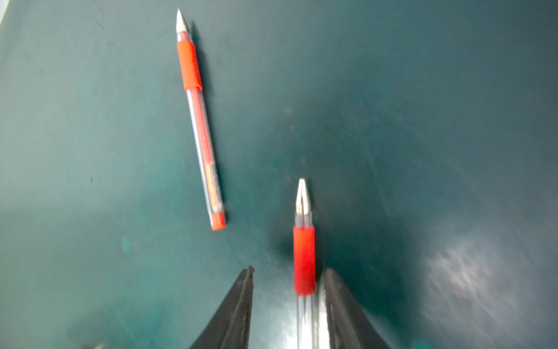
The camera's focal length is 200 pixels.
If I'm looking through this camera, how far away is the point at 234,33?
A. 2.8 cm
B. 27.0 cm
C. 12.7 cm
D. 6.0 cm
C
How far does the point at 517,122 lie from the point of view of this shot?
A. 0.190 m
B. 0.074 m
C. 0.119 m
B
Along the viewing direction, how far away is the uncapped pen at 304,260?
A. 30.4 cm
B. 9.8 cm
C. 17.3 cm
B
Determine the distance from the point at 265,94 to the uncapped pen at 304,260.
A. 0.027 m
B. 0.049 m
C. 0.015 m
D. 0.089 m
D
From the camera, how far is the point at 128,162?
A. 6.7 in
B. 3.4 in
A
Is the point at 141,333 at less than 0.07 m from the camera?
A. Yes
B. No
B
